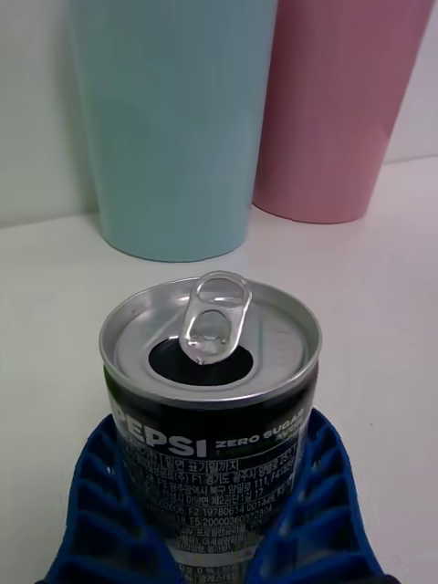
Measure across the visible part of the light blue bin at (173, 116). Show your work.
Actual span ≈ 13.8 cm
Edges: (88, 130), (260, 130)
Span in the image = 260 - 88 = 172 px
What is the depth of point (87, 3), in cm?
22.1
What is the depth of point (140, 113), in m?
0.25
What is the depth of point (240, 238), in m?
0.34
